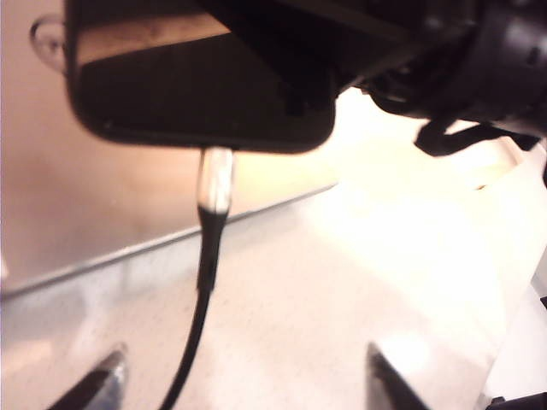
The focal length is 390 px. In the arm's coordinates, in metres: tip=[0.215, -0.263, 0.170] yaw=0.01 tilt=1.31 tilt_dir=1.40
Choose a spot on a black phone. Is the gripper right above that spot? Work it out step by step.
Black phone: at (201, 94)
Spot straight below the gripper: below the picture
Gap right in the picture ≈ -0.033 m
Gap up in the picture ≈ 0.057 m
Picture right, in the arm's axes = (cos(yaw), sin(yaw)) = (cos(0.01), sin(0.01)) = (1.000, 0.010)
Picture up, in the arm's axes = (-sin(yaw), cos(yaw)) = (-0.010, 1.000)
Move = gap right · picture right + gap up · picture up = -0.033 · (1.000, 0.010) + 0.057 · (-0.010, 1.000) = (-0.034, 0.057) m
Target = tip + move = (0.215, -0.263) + (-0.034, 0.057) = (0.181, -0.206) m
Length of the move = √((-0.034)² + 0.057²) = 0.066 m
Lined up (within 0.02 m)? 0.066 ≥ 0.02, so no
